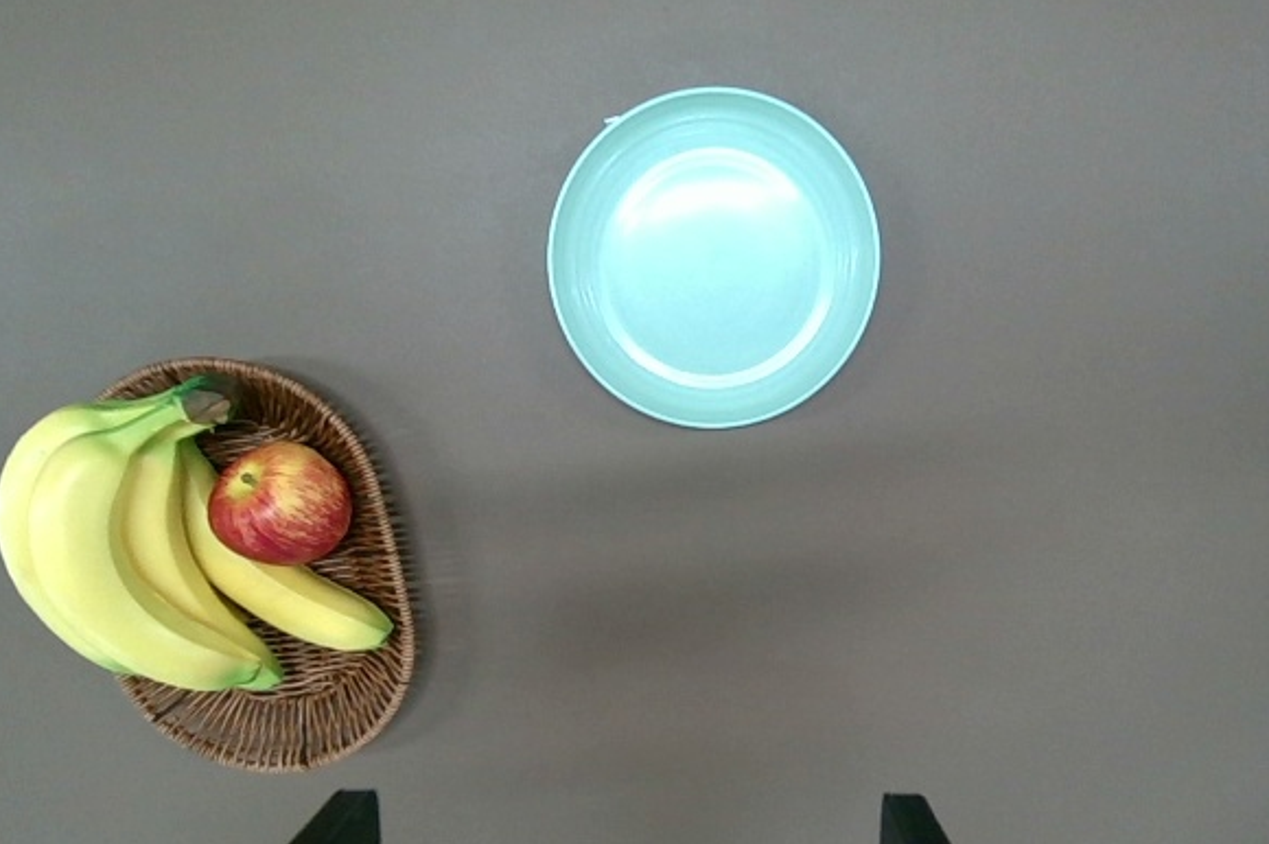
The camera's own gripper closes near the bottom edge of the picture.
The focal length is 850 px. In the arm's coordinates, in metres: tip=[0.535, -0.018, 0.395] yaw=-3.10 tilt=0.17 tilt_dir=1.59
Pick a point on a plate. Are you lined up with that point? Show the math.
Plate: pixel (712, 230)
Spot straight below the gripper: (672, 428)
Error right in the image: about 0.027 m
Error up in the image: about 0.122 m
Image right, in the arm's axes = (cos(yaw), sin(yaw)) = (cos(-3.10), sin(-3.10)) = (-0.999, -0.042)
Image up, in the arm's axes = (-sin(yaw), cos(yaw)) = (0.042, -0.999)
Move = error right * image right + error up * image up = 0.027 * (-0.999, -0.042) + 0.122 * (0.042, -0.999) = (-0.022, -0.123) m
New position = tip + move = (0.535, -0.018) + (-0.022, -0.123) = (0.513, -0.141) m
Length of the move = sqrt((-0.022)^2 + (-0.123)^2) = 0.125 m
Lined up (within 0.02 m)? 0.125 >= 0.02, so no
